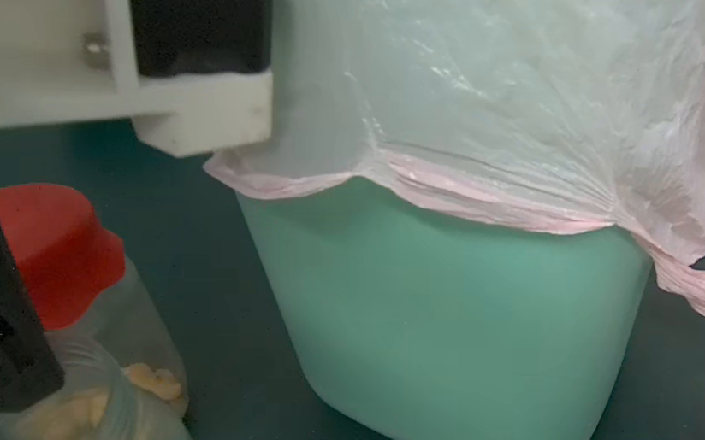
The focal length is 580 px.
Prompt: Measured from the camera, is the point at (x=258, y=376) farther than the point at (x=457, y=78)?
A: Yes
B: No
Response: A

Prompt: Range to the point at (x=167, y=52)?
A: 3 inches
B: 6 inches
Response: B

Prompt: Need the closer of the point at (x=457, y=422) and the point at (x=411, y=71) to the camera.
A: the point at (x=411, y=71)
B: the point at (x=457, y=422)
Response: A

